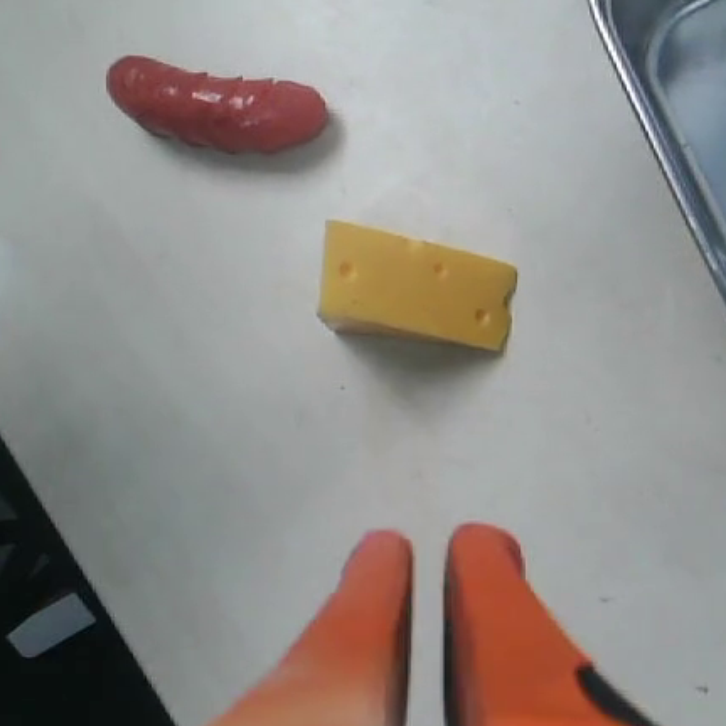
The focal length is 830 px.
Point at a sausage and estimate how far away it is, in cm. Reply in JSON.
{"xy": [194, 108], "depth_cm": 32.7}
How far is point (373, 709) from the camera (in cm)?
7.3
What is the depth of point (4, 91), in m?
0.40
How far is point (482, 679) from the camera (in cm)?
7.8
